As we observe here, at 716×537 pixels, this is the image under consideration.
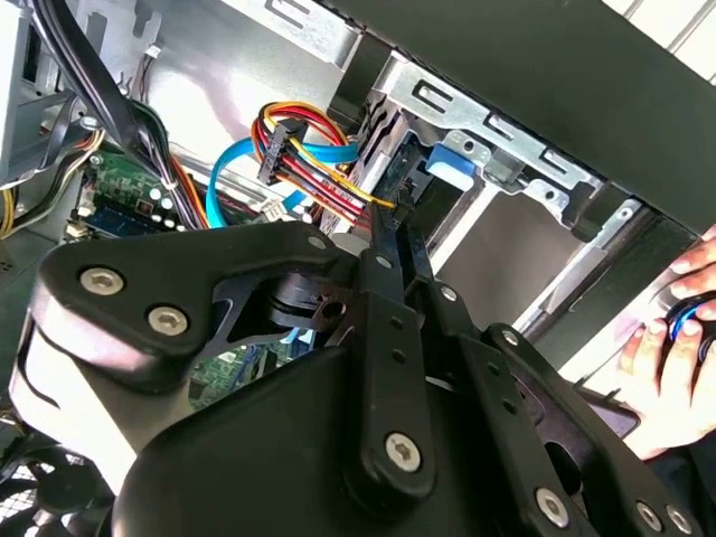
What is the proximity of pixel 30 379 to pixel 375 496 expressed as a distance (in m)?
0.062

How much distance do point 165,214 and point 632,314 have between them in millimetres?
393

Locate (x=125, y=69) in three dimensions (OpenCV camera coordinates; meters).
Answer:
(-0.119, -0.101, 0.225)

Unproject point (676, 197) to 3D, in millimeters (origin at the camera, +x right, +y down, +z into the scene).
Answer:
(104, -22, 142)

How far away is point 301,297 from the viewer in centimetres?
11.2

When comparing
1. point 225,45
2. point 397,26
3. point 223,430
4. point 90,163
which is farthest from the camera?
point 90,163

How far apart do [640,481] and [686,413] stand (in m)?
0.376

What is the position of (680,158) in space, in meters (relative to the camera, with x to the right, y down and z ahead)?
(0.100, -0.033, 0.136)

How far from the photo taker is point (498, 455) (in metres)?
0.073

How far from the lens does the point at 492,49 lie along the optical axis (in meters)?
0.120

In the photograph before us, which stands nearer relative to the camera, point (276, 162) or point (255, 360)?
point (276, 162)

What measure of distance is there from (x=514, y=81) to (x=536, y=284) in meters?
0.101

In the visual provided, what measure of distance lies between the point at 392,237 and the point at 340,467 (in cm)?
8.5

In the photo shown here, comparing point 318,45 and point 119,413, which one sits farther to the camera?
point 318,45

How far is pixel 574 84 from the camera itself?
125mm

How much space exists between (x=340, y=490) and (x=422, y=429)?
0.053 ft

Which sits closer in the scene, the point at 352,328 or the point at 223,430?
the point at 223,430

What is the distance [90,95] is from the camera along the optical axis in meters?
0.172

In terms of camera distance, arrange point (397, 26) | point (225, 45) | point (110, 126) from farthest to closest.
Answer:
1. point (225, 45)
2. point (110, 126)
3. point (397, 26)

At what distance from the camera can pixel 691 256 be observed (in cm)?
34.8

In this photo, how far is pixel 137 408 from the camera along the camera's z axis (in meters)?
0.067

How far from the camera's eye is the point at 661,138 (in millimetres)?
133

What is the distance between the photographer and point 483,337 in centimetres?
11.7
